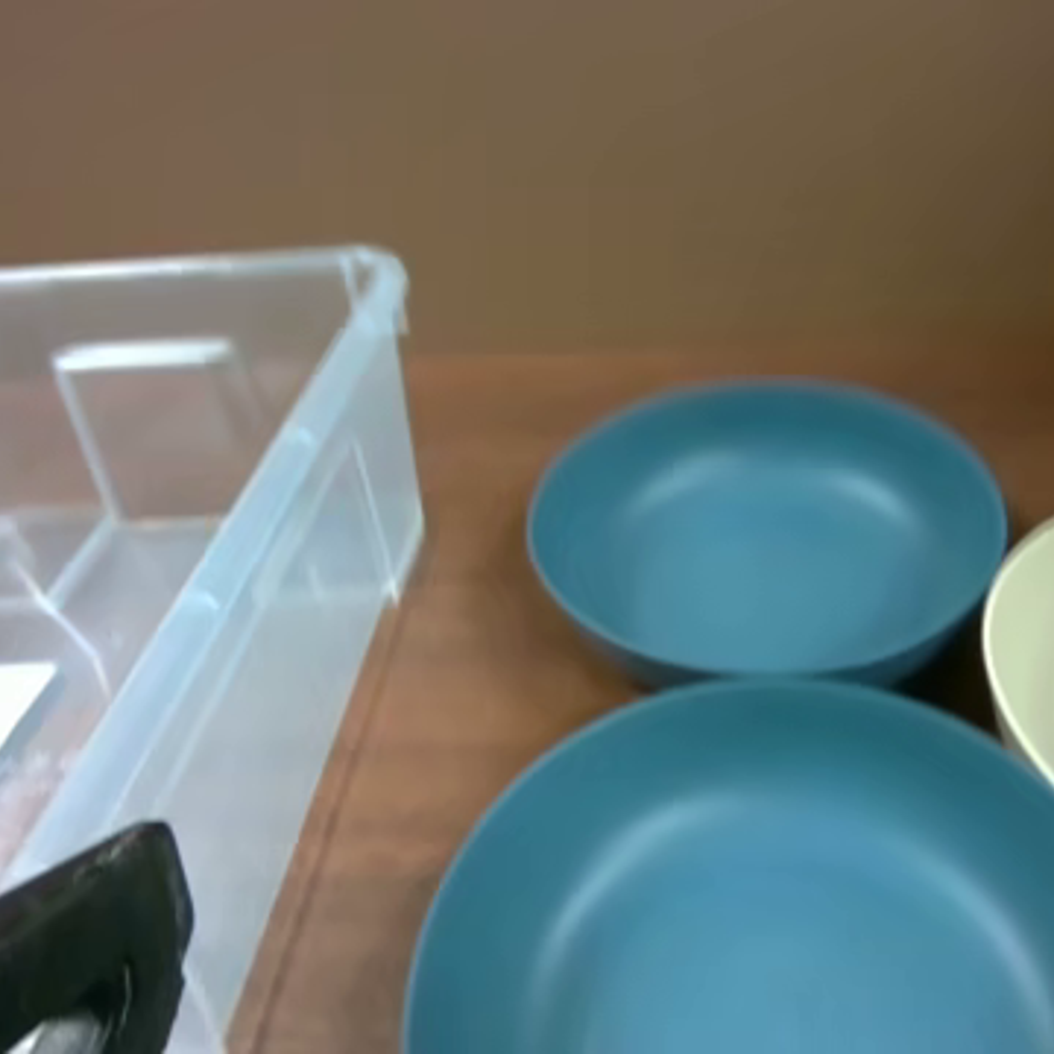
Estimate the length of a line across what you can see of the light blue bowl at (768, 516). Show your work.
Physical size ≈ 19.9 cm
Edge pixels: (528, 532), (1005, 532)
Size in pixels = 1005 - 528 = 477 px
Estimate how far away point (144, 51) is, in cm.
52.0
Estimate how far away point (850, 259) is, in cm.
58.9
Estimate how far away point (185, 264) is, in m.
0.43
